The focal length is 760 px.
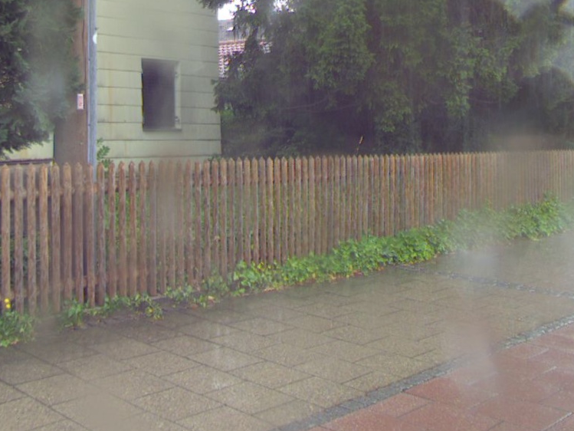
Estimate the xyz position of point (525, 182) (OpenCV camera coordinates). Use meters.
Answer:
(3.04, -0.45, 10.61)

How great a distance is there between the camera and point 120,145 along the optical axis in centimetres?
1172

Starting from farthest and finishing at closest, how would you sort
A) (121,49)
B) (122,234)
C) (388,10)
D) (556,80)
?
(556,80)
(121,49)
(388,10)
(122,234)

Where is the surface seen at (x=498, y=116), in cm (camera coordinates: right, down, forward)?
(362, -169, 1395)

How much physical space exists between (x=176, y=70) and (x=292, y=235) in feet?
19.1

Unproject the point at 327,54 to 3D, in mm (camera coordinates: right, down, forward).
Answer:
(471, -1796, 8933)

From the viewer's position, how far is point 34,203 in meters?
4.91

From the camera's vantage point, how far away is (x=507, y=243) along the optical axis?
31.5ft

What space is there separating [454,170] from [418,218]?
31.6 inches

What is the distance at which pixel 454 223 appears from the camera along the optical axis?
922 cm

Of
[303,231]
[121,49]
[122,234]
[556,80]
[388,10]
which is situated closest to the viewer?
[122,234]

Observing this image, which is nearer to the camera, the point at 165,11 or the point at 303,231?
the point at 303,231

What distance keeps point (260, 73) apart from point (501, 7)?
3361 millimetres

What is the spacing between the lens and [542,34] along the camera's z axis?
1037 cm

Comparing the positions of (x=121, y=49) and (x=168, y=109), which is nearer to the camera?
(x=121, y=49)

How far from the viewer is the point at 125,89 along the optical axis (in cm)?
1173

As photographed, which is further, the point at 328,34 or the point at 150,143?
the point at 150,143

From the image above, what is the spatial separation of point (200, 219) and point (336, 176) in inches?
71.7

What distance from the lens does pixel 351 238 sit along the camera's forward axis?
7.72 metres

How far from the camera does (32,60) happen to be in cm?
495

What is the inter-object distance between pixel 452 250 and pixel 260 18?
400 cm

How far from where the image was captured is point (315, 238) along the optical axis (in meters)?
7.27

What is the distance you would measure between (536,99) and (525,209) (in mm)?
3310
